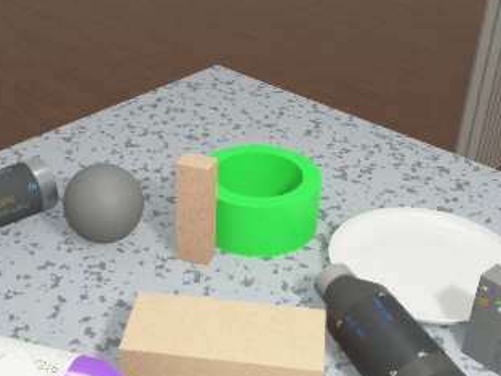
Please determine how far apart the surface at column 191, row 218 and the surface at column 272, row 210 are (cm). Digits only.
7
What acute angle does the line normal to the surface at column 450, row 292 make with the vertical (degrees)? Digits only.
0
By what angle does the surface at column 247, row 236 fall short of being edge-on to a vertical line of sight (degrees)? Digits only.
0
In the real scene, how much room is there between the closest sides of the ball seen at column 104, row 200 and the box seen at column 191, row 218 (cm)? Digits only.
3
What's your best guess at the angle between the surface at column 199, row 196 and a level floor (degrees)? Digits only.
90
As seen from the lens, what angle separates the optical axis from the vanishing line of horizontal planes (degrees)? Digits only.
31
